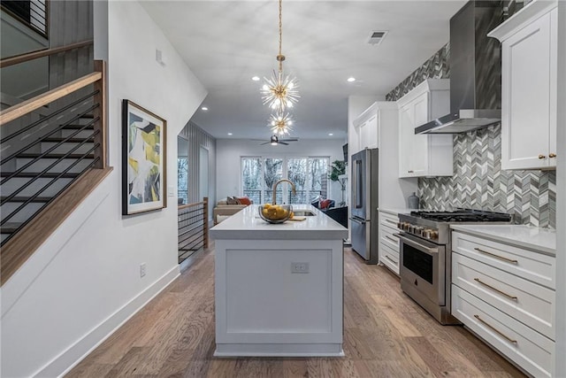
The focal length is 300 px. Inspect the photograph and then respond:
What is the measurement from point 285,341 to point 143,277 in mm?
1686

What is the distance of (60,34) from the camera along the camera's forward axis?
330cm

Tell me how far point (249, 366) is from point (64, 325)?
121 cm

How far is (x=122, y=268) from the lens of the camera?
2635mm

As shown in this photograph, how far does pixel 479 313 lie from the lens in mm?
2260

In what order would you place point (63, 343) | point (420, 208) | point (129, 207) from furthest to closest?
point (420, 208)
point (129, 207)
point (63, 343)

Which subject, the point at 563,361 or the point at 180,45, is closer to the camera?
the point at 563,361

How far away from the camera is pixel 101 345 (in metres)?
2.27

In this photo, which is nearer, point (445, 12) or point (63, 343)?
point (63, 343)

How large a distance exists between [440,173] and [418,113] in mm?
795

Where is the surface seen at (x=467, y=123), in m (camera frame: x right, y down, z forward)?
(1.75, -0.62, 2.89)

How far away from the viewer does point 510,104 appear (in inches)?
91.0

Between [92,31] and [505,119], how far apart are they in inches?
163

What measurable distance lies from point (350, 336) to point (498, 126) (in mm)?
2344

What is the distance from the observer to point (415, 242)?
119 inches

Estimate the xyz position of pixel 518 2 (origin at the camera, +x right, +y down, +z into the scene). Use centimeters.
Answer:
(204, -161, 263)

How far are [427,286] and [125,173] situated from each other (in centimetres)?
290

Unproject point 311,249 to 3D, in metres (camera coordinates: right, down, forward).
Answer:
(0.20, 0.41, 2.08)

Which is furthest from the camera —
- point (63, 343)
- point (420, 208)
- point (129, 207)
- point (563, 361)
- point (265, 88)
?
point (420, 208)

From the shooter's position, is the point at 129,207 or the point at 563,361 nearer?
the point at 563,361

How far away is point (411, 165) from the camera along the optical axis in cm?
412

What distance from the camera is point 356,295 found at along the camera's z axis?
10.9 feet

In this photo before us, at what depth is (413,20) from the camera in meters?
3.10
